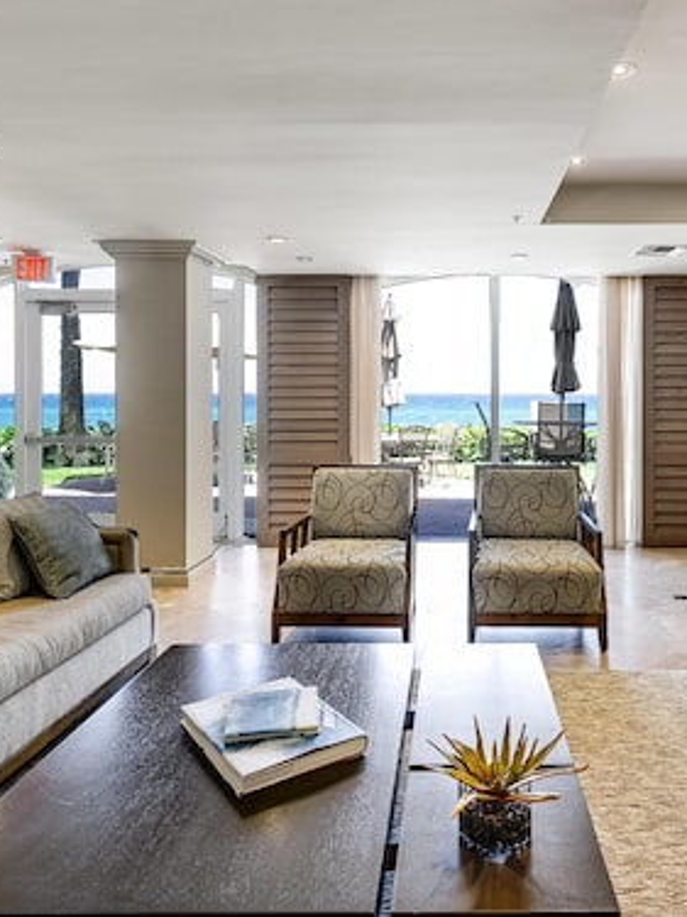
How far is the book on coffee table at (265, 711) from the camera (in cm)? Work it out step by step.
Edge pixels: (222, 717), (322, 707)
Physical span ≈ 25.7 cm
Apparent span = √((322 − 222)² + (717 − 707)²) = 100 px
Focal length ≈ 780 px
Depth = focal length × physical span / apparent span = 780 × 25.7 / 100 = 200.5 cm
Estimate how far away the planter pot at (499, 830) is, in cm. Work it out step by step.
Edge pixels: (457, 828), (532, 828)
Physical span ≈ 15.1 cm
Apparent span = 532 − 457 = 75 px
Depth = focal length × physical span / apparent span = 780 × 15.1 / 75 = 157.0 cm
